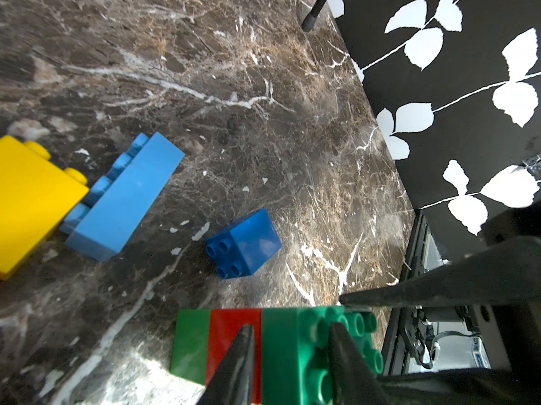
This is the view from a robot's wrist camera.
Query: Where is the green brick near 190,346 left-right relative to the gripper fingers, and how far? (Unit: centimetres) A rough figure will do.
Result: 5 left
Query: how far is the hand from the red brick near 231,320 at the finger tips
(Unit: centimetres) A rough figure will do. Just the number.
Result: 3
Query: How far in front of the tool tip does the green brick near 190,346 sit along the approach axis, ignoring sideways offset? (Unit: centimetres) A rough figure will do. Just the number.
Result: 2
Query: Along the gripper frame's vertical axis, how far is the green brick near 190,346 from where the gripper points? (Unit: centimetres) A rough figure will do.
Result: 4 down
